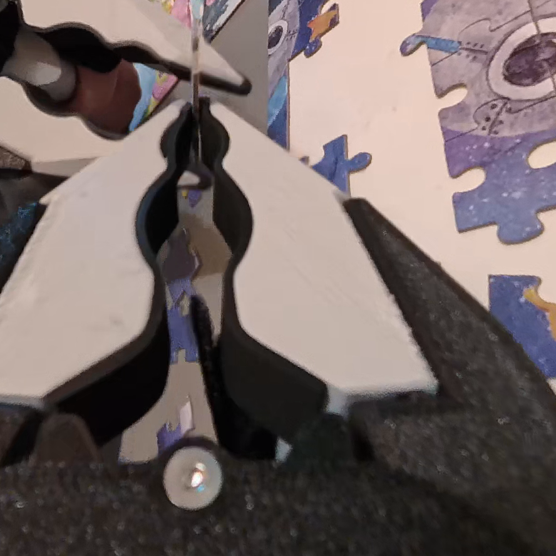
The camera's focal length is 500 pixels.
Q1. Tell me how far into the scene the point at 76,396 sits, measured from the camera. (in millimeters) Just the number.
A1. 66

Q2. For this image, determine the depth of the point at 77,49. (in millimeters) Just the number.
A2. 181

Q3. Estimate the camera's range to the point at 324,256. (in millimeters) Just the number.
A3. 87

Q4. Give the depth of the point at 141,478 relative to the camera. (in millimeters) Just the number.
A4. 56

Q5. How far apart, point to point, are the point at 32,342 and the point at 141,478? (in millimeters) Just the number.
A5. 26

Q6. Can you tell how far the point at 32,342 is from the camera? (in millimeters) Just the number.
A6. 69

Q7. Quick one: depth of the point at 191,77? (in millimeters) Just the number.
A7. 151

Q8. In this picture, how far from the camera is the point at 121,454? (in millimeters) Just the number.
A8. 279

